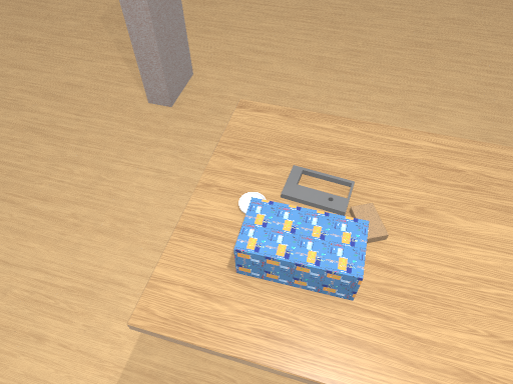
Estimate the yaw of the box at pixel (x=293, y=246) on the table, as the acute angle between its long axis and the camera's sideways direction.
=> 15 deg.
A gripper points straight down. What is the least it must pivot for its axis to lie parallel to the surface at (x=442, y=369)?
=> 90 deg.
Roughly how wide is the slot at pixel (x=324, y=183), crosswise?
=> 4.7 cm.
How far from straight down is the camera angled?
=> 38 deg.
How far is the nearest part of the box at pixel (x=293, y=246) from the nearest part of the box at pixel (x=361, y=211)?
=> 1.1 cm.
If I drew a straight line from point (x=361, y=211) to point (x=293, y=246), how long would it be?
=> 22.1 cm.
